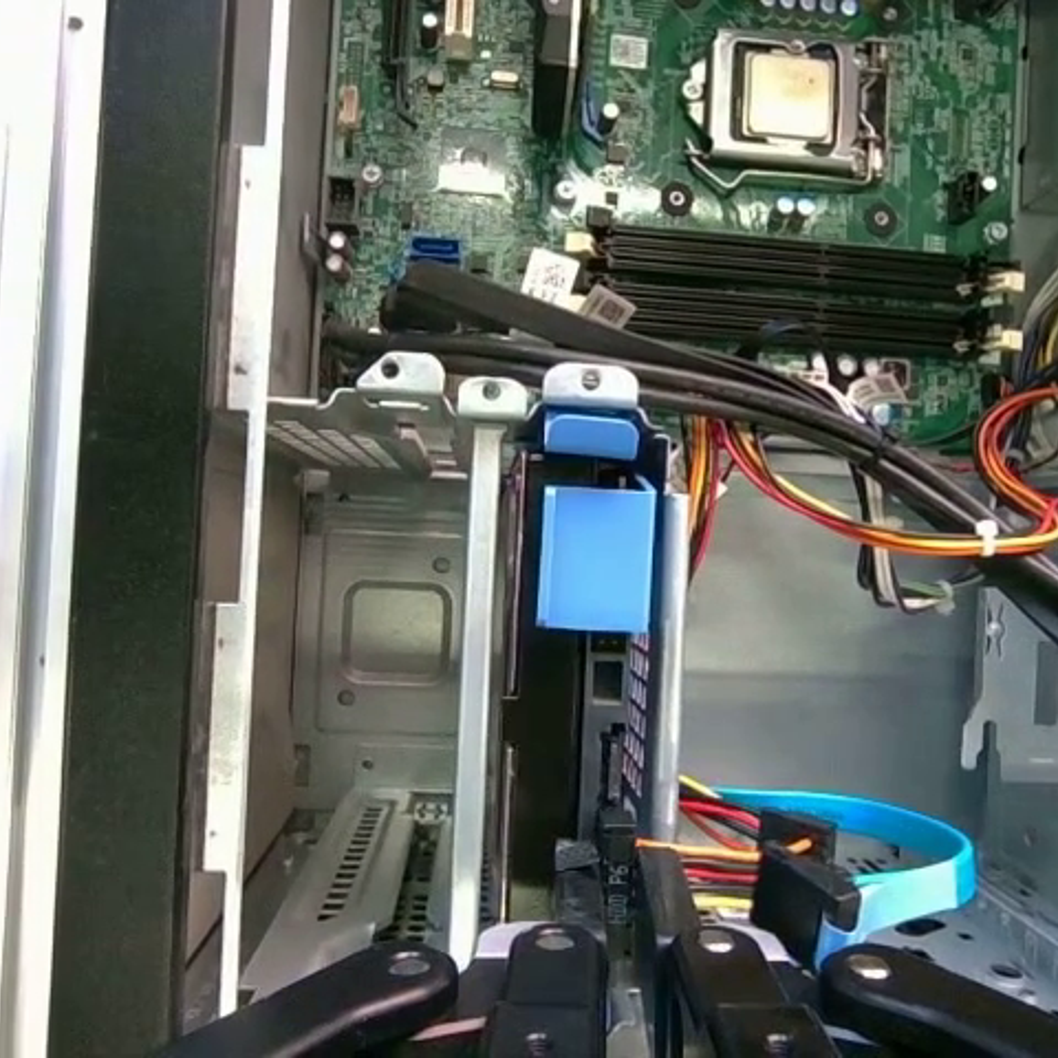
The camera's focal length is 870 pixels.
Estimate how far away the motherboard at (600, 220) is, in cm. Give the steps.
Actual size ≈ 24.4 cm
Edge pixels: (325, 220), (1010, 220)
Apparent size = 1010 - 325 = 685 px
Depth = focal length × actual size / apparent size = 870 × 24.4 / 685 = 31.0 cm
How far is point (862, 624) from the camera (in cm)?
32.8
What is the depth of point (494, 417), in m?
0.158
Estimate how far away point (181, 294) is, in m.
0.136
